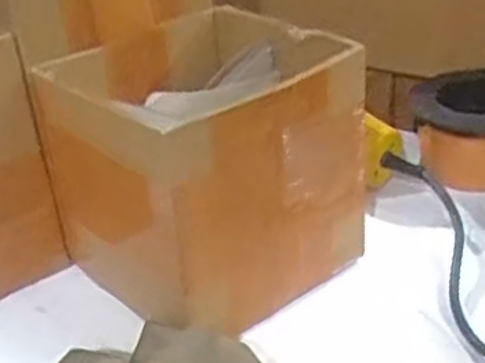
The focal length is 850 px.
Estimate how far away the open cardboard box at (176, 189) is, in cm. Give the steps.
Opposite edges: (43, 156), (364, 156)
Physical size ≈ 21.0 cm
Size in the image = 364 - 43 = 321 px
Distance = focal length × physical size / size in the image = 850 × 21.0 / 321 = 55.6 cm
